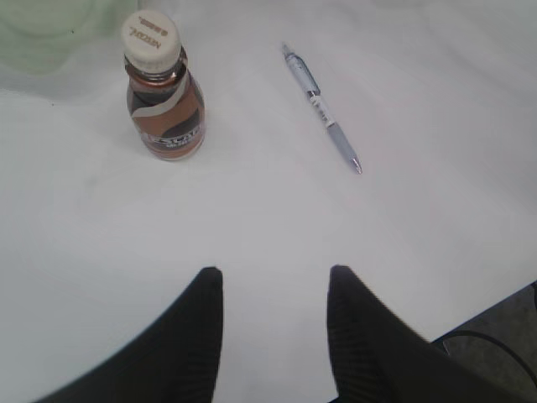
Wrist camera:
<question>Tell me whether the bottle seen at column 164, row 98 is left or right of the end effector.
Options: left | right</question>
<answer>left</answer>
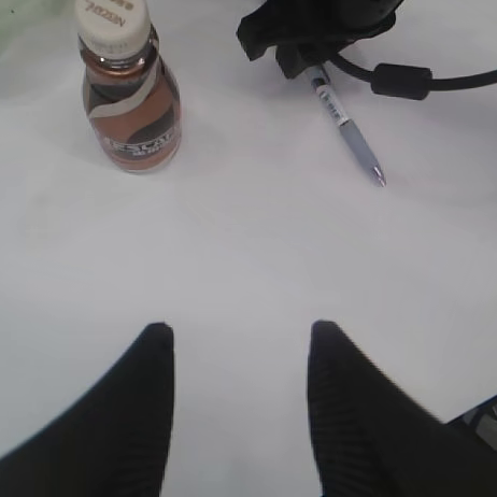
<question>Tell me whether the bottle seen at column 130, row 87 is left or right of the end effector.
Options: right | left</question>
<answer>left</answer>
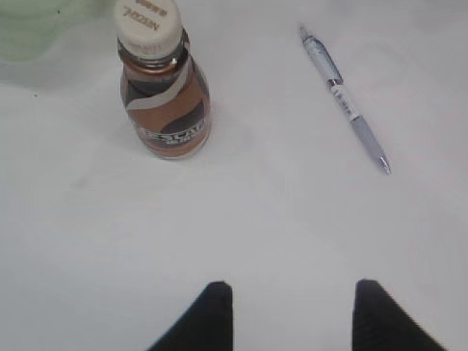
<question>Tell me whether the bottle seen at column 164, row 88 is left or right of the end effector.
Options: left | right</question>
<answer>left</answer>
